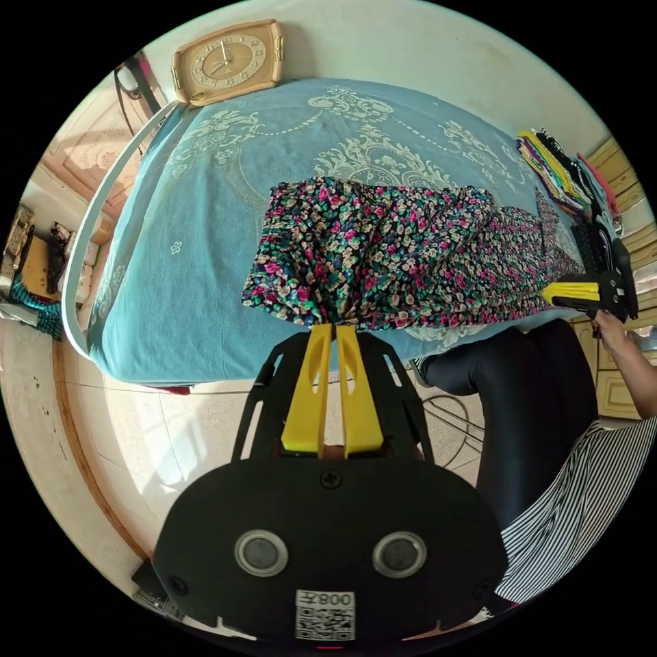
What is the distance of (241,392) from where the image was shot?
1019mm

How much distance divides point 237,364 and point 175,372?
138 millimetres

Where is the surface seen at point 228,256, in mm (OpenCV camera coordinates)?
(-184, -140, 300)

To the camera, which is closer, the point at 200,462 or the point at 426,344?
the point at 426,344

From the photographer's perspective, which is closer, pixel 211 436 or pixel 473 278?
pixel 473 278

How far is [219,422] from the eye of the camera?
979 millimetres

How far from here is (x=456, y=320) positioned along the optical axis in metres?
0.292

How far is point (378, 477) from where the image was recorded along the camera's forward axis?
4.7cm

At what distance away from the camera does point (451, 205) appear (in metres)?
0.298

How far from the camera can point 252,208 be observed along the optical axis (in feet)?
1.033

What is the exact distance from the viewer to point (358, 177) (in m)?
0.341

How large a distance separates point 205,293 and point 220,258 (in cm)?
7.0

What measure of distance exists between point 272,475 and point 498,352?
21.01 inches

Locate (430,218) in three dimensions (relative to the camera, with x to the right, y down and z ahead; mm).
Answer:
(189, -222, 302)

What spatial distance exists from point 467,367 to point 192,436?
58.58 inches

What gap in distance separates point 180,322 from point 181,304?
0.111ft

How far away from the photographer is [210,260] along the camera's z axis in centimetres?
29.5

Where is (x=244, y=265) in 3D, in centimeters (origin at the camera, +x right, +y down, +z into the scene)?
(-15.0, -12.0, 30.1)

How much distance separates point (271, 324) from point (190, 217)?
0.314 m

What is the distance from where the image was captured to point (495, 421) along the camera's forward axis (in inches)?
12.80

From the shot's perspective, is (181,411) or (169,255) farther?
(181,411)
